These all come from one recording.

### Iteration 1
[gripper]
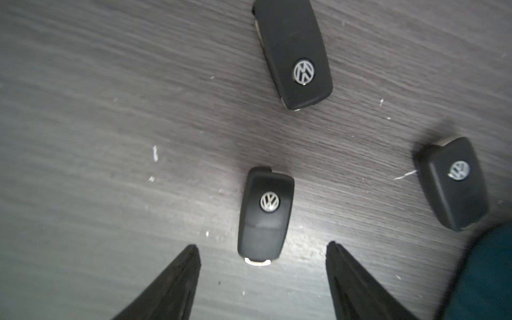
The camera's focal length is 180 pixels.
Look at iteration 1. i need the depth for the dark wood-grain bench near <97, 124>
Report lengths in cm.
11.8 cm

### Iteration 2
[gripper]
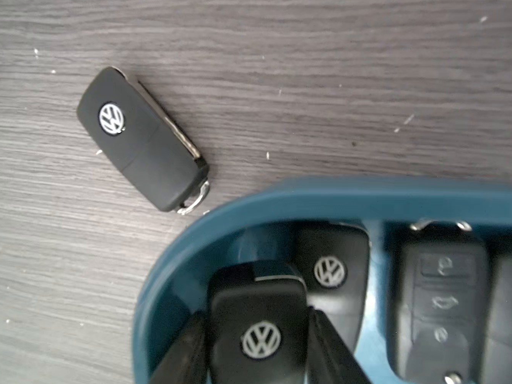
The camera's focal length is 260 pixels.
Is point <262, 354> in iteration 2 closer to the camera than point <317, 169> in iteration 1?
yes
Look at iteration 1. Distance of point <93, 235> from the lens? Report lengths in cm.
13.1 cm

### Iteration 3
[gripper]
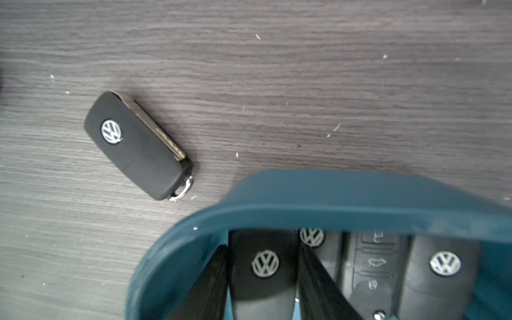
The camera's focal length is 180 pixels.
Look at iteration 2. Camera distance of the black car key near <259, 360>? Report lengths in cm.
7.9 cm
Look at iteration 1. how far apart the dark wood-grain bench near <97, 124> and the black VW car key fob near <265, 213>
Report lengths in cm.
12.4 cm
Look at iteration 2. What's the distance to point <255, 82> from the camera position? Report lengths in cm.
11.2 cm
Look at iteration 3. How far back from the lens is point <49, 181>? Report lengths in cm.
13.3 cm
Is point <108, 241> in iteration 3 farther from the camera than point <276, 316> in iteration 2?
yes
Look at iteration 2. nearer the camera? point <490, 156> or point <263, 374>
point <263, 374>
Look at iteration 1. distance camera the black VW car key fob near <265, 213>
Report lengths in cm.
11.8 cm
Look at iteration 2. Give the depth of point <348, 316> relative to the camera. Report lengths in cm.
9.8 cm
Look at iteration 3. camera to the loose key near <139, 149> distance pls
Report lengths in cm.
10.1 cm
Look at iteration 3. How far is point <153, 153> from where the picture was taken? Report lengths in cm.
10.1 cm
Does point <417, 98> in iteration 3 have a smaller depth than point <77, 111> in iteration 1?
yes
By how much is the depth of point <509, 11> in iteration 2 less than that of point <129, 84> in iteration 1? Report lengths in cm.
2.4 cm
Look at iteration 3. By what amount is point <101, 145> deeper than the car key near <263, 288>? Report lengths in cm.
2.6 cm
